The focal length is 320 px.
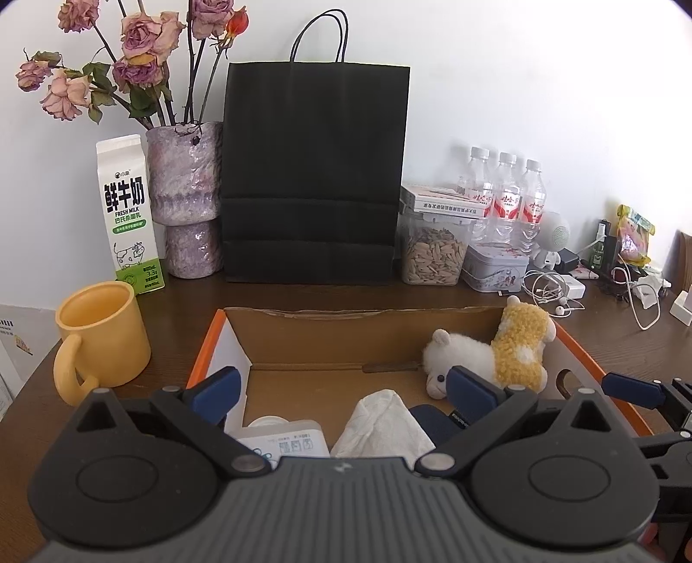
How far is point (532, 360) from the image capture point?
247mm

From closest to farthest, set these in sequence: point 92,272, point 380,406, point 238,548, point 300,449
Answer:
point 238,548 < point 300,449 < point 380,406 < point 92,272

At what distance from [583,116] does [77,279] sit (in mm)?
1194

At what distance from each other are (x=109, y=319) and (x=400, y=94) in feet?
1.400

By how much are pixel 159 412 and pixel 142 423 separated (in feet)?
0.034

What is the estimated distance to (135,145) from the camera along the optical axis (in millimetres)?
350

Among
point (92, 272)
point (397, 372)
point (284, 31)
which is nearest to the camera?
point (397, 372)

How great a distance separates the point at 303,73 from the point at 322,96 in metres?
0.044

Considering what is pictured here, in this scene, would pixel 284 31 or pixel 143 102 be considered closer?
pixel 143 102

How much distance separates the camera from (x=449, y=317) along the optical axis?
0.997 feet

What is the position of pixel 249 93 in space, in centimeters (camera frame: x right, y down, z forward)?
(-12.8, -26.4, 36.7)

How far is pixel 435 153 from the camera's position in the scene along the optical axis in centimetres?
52.0

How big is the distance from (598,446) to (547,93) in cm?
68.9

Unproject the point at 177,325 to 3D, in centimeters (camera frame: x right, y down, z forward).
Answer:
(-20.7, 4.5, 36.3)

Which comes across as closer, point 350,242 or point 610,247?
point 350,242

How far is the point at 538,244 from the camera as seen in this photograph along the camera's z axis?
576 mm

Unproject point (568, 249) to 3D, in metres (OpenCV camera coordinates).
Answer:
(0.535, -0.094, 0.629)

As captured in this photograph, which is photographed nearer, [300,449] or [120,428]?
[120,428]

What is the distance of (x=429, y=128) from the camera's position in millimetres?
499

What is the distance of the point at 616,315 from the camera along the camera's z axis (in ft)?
1.471

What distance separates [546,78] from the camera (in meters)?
0.446

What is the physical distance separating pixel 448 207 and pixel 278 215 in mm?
232

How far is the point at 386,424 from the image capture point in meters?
0.210
